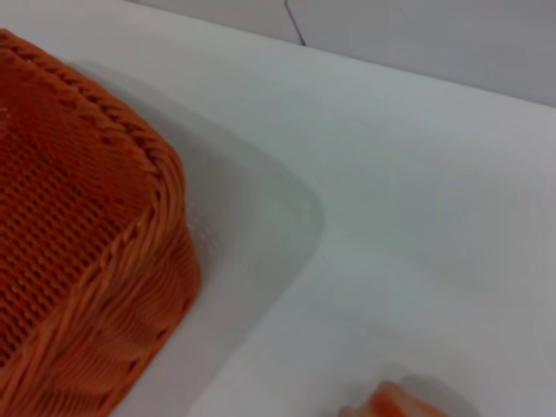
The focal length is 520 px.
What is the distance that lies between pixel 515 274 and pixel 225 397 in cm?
16.2

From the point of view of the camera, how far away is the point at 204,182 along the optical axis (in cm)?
35.2

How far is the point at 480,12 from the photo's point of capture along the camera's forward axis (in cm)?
29.0

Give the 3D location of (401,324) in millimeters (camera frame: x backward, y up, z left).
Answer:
(-268, -58, -60)

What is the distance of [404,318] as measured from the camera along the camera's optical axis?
270 millimetres

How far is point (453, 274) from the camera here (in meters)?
0.274

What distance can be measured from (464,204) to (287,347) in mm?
124

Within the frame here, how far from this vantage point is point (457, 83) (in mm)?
332

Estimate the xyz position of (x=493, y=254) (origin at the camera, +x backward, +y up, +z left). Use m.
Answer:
(-0.274, -0.023, -0.108)

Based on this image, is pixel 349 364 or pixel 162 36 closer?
pixel 349 364

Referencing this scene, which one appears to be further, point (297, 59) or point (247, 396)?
point (297, 59)

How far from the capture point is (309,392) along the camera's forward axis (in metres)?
0.266

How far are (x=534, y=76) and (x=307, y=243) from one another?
16.2cm

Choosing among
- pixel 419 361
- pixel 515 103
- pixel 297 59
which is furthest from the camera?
pixel 297 59

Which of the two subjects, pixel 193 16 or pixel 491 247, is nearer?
pixel 491 247

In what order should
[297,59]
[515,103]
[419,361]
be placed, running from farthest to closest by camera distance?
[297,59]
[515,103]
[419,361]

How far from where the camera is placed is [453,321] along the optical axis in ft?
0.860

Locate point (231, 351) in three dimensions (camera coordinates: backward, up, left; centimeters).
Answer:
(-29.0, -7.8, 2.9)

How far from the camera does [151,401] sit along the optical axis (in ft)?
0.948

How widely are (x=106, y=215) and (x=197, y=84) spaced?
0.122m

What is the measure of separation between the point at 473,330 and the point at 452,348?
14mm

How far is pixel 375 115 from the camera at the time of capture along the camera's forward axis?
0.337 meters
